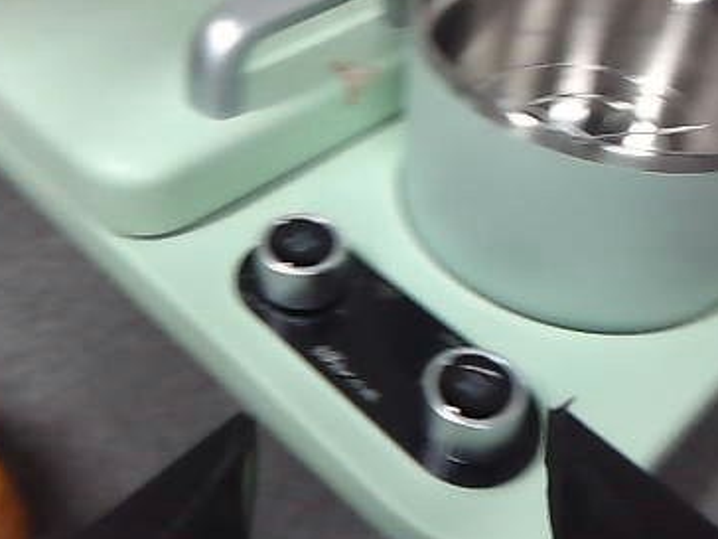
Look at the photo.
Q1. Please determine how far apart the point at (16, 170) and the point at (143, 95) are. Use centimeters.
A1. 7

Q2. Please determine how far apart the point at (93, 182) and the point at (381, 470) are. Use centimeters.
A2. 16

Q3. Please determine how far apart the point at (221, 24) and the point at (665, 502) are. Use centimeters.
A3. 29

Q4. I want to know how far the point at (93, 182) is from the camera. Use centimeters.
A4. 34

